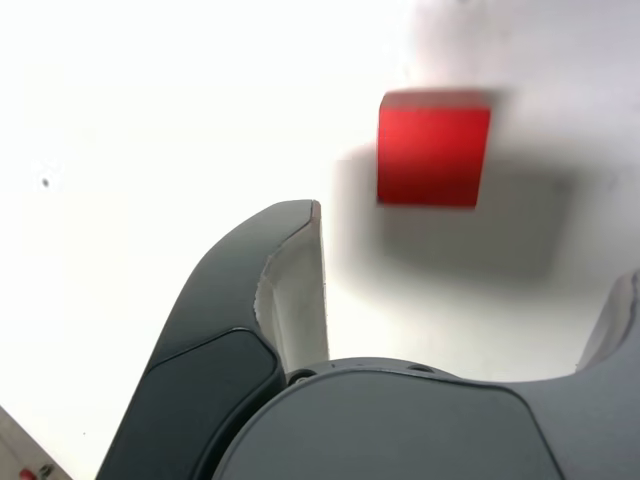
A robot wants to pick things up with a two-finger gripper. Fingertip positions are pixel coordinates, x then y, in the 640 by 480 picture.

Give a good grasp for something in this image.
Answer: [[359, 138], [501, 144]]

